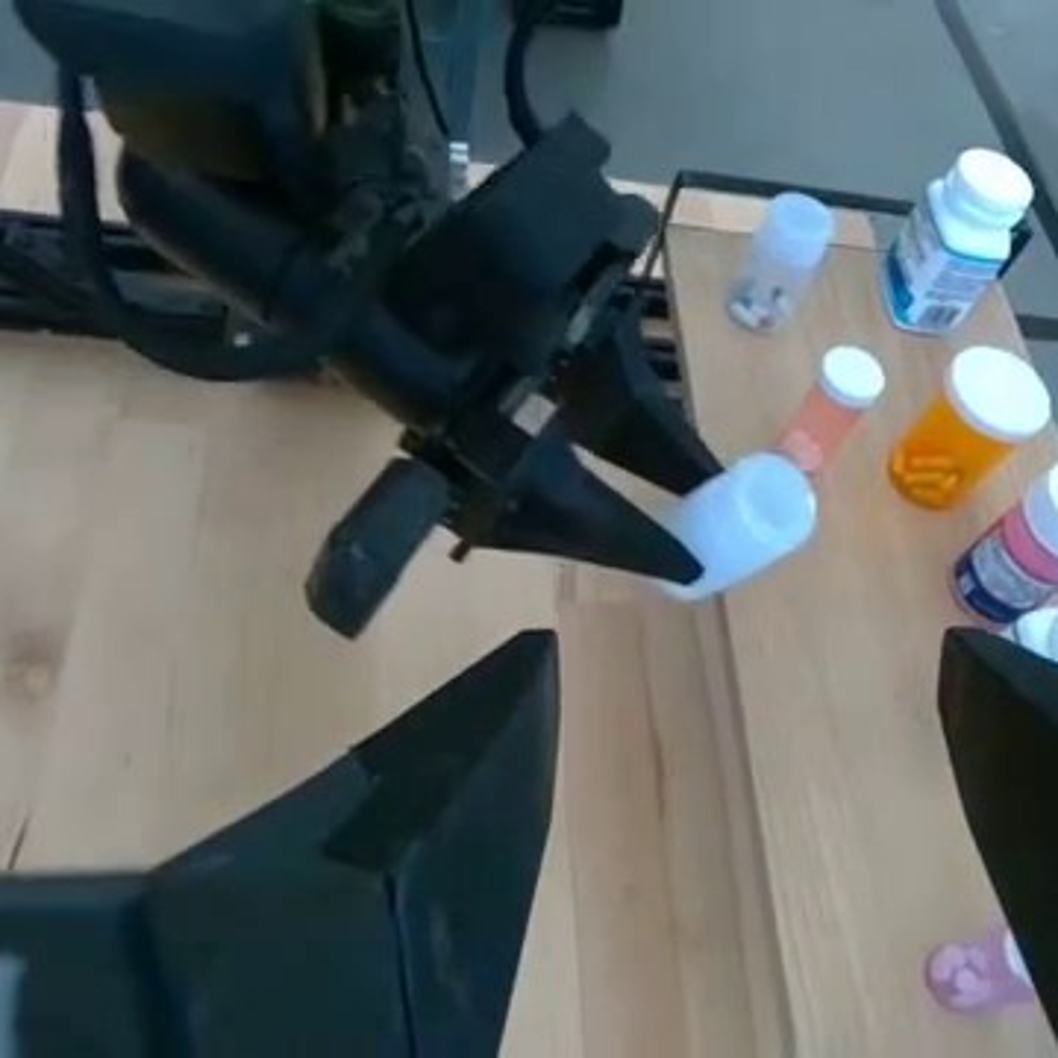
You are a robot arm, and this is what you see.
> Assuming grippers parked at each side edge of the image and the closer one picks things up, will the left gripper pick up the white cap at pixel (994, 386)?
no
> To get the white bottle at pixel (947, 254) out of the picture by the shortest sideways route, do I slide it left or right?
right
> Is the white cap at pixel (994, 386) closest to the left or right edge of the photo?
right
